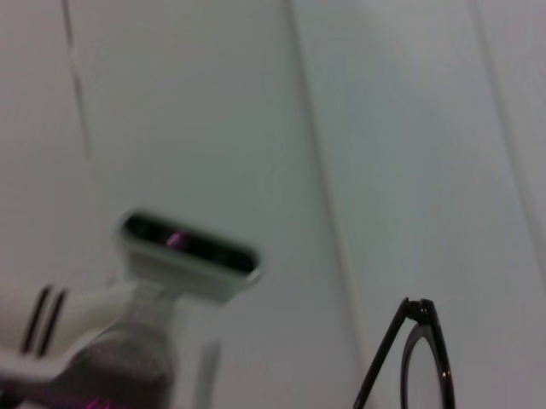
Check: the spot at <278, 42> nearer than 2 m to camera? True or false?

True

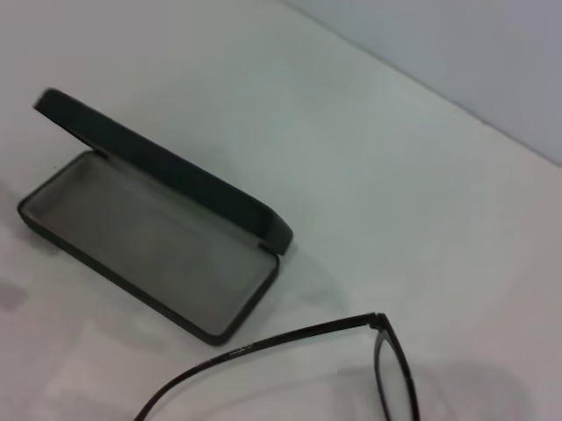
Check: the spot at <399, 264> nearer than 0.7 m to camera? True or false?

True

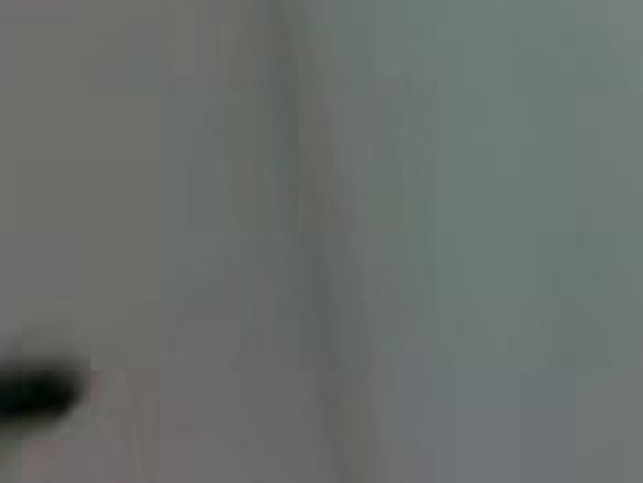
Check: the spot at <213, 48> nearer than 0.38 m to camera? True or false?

False

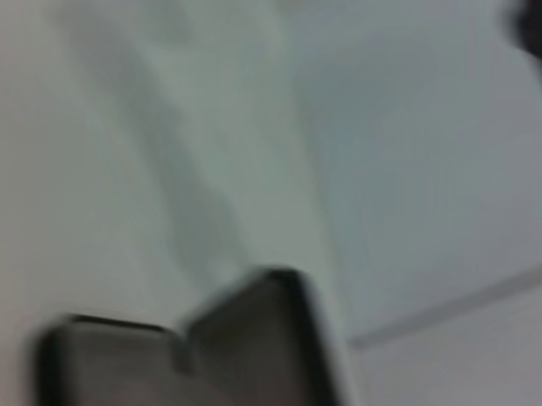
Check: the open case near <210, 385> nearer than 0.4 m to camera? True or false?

True

